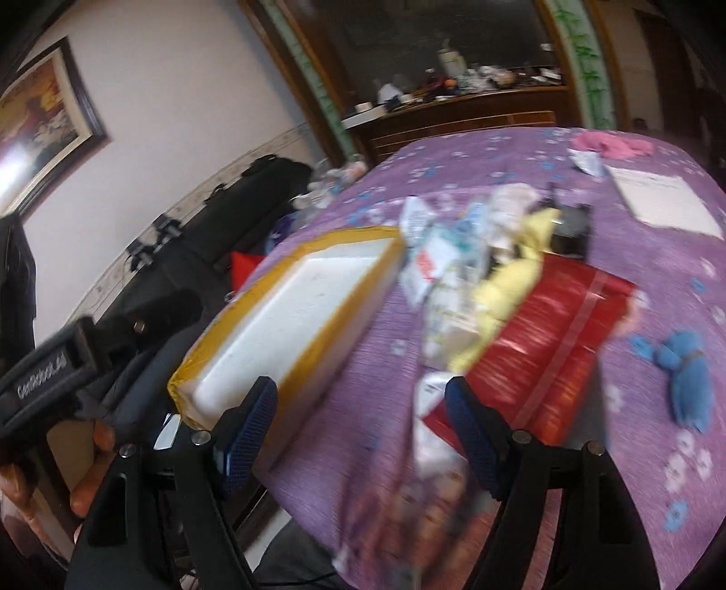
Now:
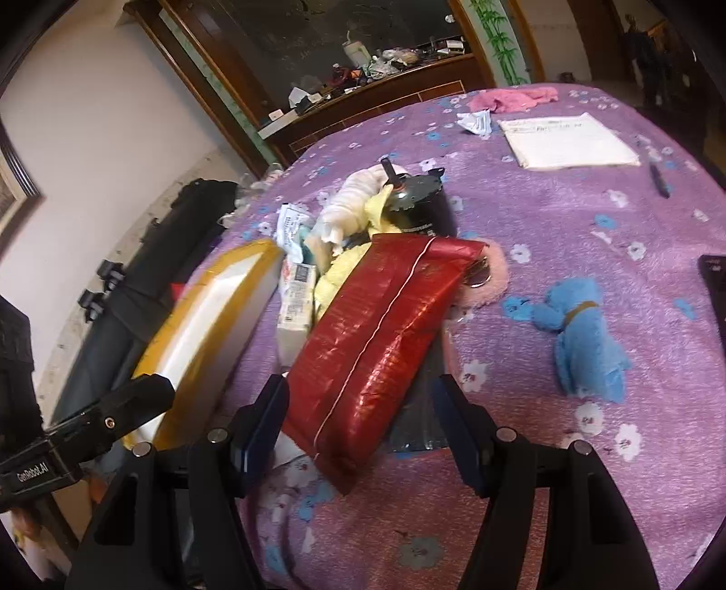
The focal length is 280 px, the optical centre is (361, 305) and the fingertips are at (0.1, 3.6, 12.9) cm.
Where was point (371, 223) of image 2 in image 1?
[525, 239]
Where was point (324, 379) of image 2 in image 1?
[510, 384]
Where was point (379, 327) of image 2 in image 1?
[563, 343]
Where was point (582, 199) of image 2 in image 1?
[682, 261]
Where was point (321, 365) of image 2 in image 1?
[507, 370]
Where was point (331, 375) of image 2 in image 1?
[517, 381]
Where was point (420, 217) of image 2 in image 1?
[569, 246]
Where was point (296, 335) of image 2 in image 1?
[466, 336]
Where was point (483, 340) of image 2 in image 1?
[618, 369]
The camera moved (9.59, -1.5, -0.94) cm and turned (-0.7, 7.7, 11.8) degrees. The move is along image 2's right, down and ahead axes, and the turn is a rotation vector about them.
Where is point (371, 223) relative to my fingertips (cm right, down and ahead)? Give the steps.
In image 1: (525, 239)
Lens distortion: too large to triangulate
Estimated depth ≈ 22.6 cm
Right of the camera ≈ 0.8 cm
Down from the camera ≈ -6.9 cm
Offset = (right, down, depth) - fingertips = (0.8, -6.9, 22.6) - (0.1, 3.6, 12.9) = (0.7, -10.5, 9.7) cm
Would closing now pinch that exact spot? no
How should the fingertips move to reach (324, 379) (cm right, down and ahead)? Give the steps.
In image 1: (510, 384)
Lens distortion: too large to triangulate
Estimated depth ≈ 15.8 cm
Right of the camera ≈ -2.2 cm
Down from the camera ≈ 4.3 cm
Offset = (right, down, depth) - fingertips = (-2.2, 4.3, 15.8) - (0.1, 3.6, 12.9) = (-2.3, 0.7, 2.9) cm
Would closing now pinch that exact spot? no
